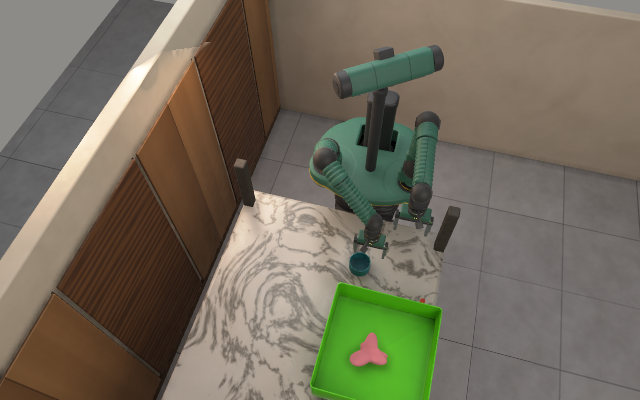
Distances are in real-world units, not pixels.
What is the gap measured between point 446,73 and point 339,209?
1331 millimetres

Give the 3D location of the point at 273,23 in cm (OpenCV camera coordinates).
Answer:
(-30.6, -116.2, 326.2)

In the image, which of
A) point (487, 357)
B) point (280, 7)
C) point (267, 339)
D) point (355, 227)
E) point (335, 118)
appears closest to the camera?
point (267, 339)

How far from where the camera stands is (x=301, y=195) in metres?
3.52

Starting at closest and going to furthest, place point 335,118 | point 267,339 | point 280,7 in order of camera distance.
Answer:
1. point 267,339
2. point 280,7
3. point 335,118

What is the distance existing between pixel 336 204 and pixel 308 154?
1.25 metres

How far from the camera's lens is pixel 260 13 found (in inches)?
119.56

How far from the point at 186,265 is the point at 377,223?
1.36 meters

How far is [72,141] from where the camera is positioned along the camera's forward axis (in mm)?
3803

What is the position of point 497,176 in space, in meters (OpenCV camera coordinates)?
(1.284, -0.170, 3.583)

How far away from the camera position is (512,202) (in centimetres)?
346.3

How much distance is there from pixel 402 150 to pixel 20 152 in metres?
3.01

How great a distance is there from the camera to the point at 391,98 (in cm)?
212.8

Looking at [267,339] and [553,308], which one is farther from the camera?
[553,308]

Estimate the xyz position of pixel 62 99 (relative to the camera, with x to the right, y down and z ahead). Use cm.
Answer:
(-210.0, -82.0, 404.0)

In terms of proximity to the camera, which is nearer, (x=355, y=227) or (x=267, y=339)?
(x=267, y=339)

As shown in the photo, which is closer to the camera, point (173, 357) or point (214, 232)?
point (173, 357)

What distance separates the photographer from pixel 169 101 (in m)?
2.18

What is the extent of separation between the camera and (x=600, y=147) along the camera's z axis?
3.38 metres

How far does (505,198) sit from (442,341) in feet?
3.80

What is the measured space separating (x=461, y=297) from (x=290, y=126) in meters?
1.79

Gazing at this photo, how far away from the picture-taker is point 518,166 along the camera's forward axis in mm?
3628

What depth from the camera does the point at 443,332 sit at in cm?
298.0
